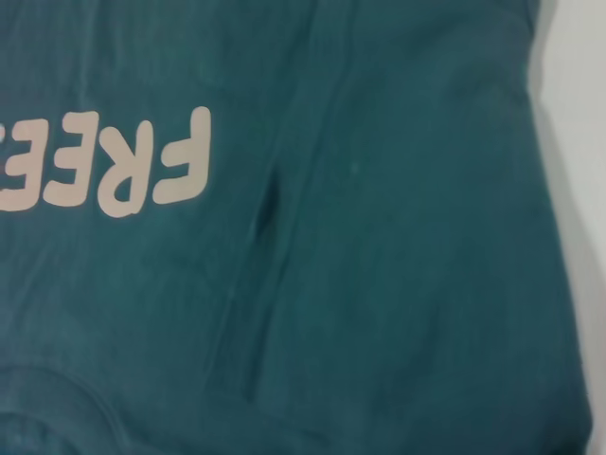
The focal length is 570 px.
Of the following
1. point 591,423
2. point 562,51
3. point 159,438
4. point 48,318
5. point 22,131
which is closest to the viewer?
point 591,423

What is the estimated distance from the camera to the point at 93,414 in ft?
0.896

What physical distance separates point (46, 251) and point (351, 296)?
0.181m

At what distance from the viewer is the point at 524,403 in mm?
192

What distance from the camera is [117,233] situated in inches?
11.58

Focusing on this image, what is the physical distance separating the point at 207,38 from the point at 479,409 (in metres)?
0.217

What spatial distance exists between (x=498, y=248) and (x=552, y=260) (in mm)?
18

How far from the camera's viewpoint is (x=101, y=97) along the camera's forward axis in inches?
12.67

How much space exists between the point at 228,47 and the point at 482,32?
125mm

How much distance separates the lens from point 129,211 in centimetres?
29.4

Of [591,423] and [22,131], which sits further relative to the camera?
[22,131]

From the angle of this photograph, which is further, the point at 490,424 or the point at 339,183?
the point at 339,183

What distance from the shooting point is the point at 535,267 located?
20.1cm

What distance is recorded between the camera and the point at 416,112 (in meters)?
0.233

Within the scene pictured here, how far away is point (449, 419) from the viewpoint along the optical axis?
0.661 ft

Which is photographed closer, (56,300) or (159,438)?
(159,438)

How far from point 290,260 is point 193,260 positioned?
0.168ft

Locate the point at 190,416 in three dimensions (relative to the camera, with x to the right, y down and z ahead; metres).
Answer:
(-0.051, 0.081, 0.250)

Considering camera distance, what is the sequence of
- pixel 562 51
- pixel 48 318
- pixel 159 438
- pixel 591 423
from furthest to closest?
pixel 48 318 → pixel 159 438 → pixel 562 51 → pixel 591 423

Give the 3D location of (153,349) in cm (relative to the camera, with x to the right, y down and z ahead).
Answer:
(-7.2, 5.5, 26.7)

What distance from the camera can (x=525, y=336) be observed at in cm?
19.7

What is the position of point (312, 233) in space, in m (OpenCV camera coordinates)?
(0.002, 0.002, 0.244)

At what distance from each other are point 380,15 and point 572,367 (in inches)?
6.39
